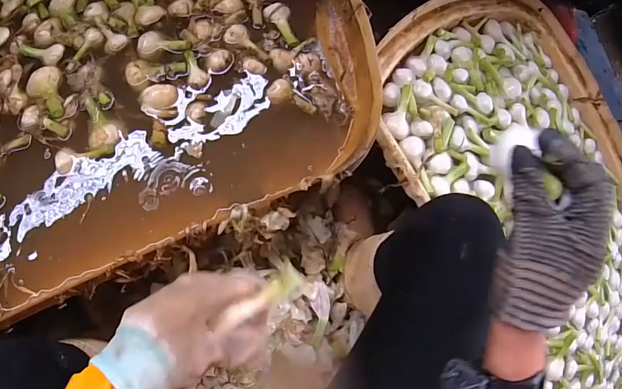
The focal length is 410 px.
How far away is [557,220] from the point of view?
0.223 metres

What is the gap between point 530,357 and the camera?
0.243m

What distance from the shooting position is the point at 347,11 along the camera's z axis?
563mm

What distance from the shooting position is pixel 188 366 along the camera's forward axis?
275 millimetres

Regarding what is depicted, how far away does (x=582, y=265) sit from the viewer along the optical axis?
21.0 centimetres

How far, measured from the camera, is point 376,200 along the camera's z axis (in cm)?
87.0

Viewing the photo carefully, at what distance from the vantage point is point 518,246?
232mm
